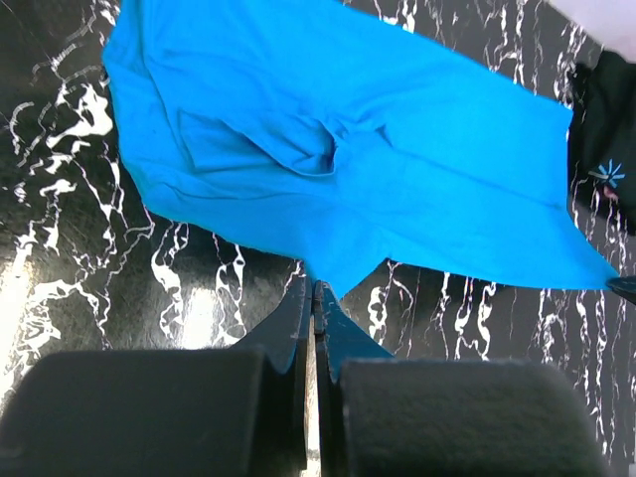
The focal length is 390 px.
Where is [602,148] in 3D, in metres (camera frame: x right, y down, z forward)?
(0.441, -0.146, 0.597)

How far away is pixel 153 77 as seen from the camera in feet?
1.041

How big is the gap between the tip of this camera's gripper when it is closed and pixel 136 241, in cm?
22.0

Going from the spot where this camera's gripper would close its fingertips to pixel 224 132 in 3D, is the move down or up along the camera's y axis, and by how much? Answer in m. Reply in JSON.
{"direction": "up", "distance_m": 0.116}

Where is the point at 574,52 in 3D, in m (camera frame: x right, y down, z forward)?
(0.424, -0.315, 0.636)

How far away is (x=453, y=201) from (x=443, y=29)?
22.6 centimetres

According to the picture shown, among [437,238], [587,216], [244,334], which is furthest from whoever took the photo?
[587,216]

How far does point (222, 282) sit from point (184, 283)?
0.032m

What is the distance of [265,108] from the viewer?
362mm

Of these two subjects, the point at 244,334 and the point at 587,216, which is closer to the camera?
the point at 244,334

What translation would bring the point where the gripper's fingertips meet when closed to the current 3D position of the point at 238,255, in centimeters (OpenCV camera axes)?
(-7.2, -0.7, 20.2)

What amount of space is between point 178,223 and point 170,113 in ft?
0.300

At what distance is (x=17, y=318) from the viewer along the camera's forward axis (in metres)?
0.273

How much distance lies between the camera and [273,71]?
1.208ft

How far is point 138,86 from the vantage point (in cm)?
31.5

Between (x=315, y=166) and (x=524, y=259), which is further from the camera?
(x=524, y=259)

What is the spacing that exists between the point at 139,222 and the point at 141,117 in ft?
0.280

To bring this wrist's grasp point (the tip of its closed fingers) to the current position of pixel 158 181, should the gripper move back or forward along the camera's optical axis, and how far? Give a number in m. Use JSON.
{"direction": "forward", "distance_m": 0.160}

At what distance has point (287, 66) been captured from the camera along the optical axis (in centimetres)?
37.4

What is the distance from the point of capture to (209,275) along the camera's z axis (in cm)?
33.8

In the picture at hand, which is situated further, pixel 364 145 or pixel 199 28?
pixel 364 145

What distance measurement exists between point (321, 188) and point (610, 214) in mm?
567

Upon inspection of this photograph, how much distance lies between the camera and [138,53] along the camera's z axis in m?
0.315

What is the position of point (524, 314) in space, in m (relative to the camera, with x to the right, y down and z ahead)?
(0.283, 0.100, 0.532)

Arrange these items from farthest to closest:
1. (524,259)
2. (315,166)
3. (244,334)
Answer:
(524,259) → (315,166) → (244,334)

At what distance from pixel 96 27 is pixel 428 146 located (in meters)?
0.345

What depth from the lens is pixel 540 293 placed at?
1.809 feet
